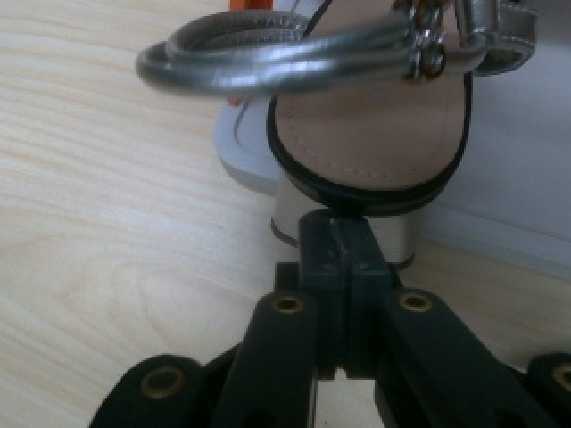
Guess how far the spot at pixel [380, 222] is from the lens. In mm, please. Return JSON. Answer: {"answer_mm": 98}
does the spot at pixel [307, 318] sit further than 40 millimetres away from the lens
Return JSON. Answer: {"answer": true}
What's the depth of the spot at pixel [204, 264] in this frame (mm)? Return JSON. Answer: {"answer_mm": 159}
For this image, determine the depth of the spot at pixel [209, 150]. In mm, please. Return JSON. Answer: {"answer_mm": 180}
